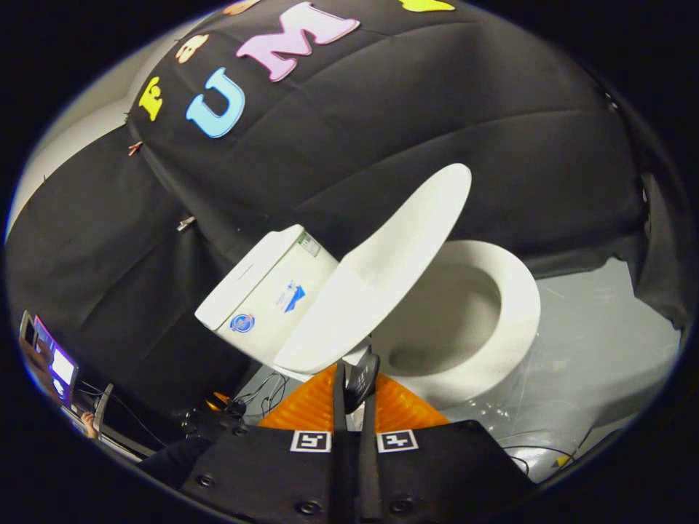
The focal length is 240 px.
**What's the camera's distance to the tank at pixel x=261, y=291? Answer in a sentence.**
Along the camera's viewing axis, the tank at pixel x=261, y=291 is 46.7 centimetres out.

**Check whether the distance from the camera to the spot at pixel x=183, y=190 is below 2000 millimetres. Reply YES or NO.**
YES

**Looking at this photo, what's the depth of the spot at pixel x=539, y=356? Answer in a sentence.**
In this image, the depth of the spot at pixel x=539, y=356 is roughly 34.2 centimetres.

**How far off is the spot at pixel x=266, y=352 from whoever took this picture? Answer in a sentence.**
Measured from the camera, the spot at pixel x=266, y=352 is 45.7 centimetres away.

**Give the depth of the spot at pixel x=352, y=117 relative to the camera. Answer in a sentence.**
The spot at pixel x=352, y=117 appears at a camera distance of 53.8 centimetres.

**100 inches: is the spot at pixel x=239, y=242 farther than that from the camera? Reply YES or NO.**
NO

